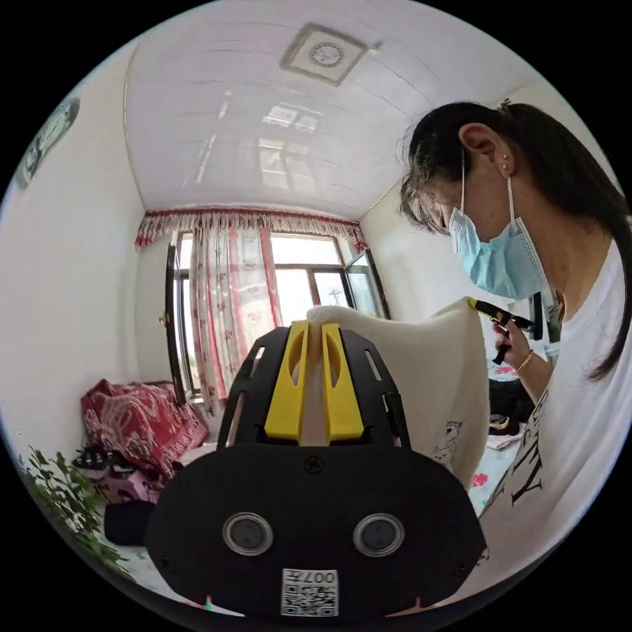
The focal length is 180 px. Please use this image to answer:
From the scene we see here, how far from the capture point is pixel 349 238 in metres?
3.13

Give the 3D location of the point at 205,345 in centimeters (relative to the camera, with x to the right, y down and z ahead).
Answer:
(-135.6, 29.3, 197.4)

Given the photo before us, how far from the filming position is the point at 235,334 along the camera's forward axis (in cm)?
218.0

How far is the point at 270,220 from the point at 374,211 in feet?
6.09

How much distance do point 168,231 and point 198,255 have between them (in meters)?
0.66

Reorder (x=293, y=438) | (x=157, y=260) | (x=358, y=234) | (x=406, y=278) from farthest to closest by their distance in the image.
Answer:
(x=358, y=234)
(x=406, y=278)
(x=157, y=260)
(x=293, y=438)

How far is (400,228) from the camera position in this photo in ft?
8.36

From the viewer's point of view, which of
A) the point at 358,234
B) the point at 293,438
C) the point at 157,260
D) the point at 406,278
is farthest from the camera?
the point at 358,234

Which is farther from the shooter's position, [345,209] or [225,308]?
[345,209]

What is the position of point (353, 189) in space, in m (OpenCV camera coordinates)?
(0.577, -2.143, 2.520)

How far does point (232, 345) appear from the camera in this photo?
2133 millimetres

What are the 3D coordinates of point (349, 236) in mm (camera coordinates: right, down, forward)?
(577, -1547, 3138)

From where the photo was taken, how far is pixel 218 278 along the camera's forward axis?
7.194 ft

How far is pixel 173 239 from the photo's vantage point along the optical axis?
77.42 inches

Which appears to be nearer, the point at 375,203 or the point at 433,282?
the point at 433,282

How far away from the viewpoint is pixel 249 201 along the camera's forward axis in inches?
95.23

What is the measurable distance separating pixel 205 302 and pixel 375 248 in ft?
9.29

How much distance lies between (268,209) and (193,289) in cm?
171.5

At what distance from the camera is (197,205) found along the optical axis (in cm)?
214.3

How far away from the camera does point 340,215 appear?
10.251ft

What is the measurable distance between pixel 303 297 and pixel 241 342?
121.1 centimetres

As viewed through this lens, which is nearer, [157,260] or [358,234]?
[157,260]

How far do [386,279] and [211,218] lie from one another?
115.63 inches
